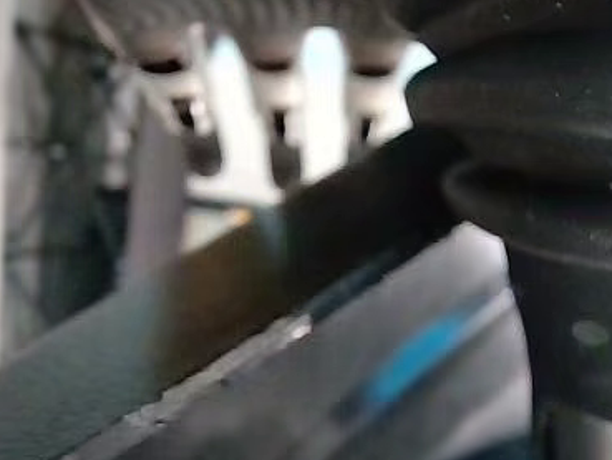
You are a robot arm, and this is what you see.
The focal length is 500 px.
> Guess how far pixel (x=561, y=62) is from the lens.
Around 5.6 cm.
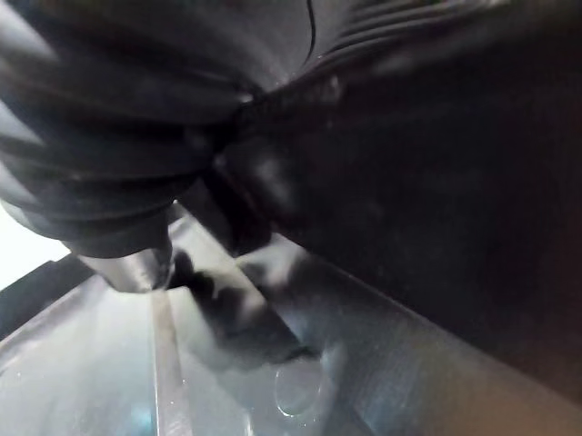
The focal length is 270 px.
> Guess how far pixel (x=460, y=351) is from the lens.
Around 6.5 cm.
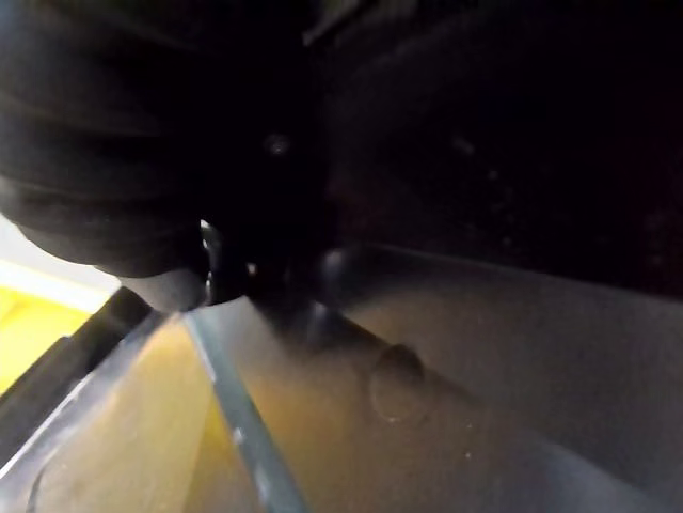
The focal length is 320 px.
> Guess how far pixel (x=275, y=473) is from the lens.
Around 7.3 cm.
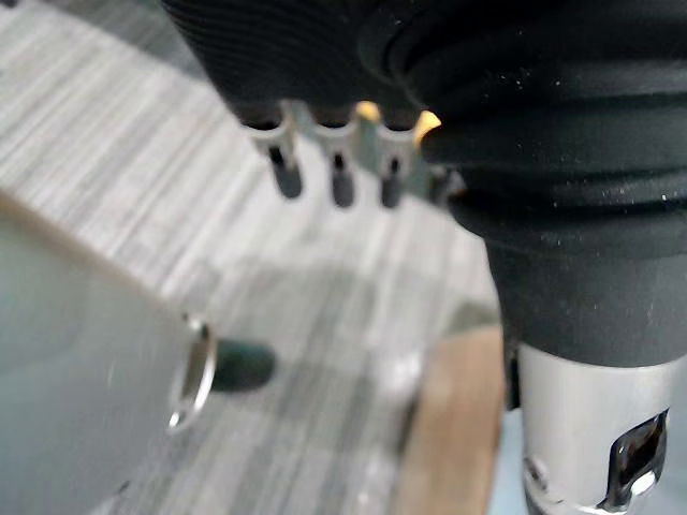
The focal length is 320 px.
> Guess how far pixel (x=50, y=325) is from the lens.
Around 8.8 cm.
